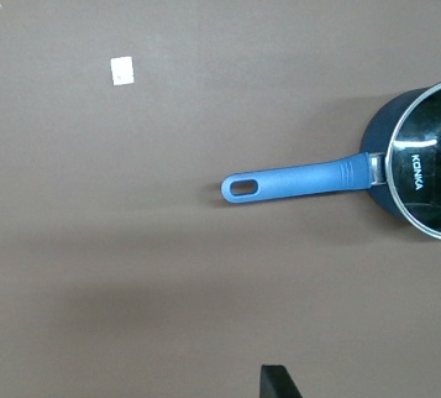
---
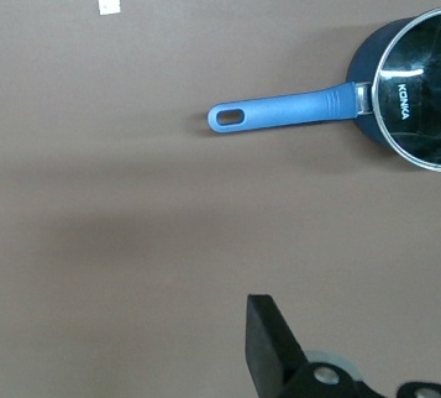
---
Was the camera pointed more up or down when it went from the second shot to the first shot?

Up

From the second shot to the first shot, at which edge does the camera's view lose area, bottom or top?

Bottom

